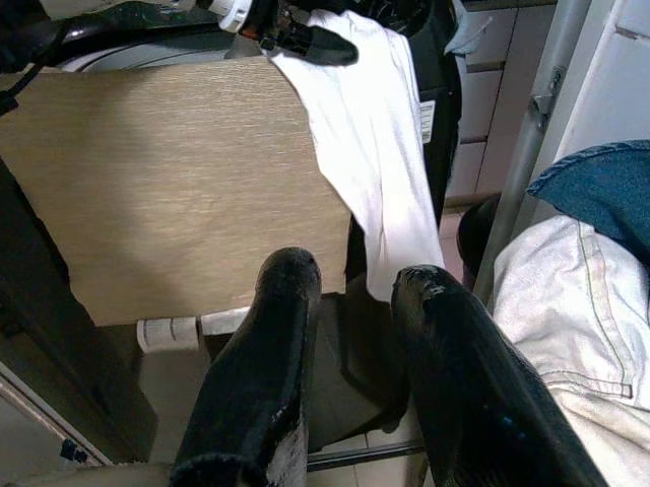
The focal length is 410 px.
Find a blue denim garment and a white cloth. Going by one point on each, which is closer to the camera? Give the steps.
Blue denim garment: at (599, 185), depth ≈ 29.4 cm
White cloth: at (362, 106), depth ≈ 39.5 cm
Comparison: 29.4 < 39.5
Closer: blue denim garment
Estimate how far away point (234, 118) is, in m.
0.389
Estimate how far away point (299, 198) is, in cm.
44.3
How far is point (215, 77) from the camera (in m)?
0.370
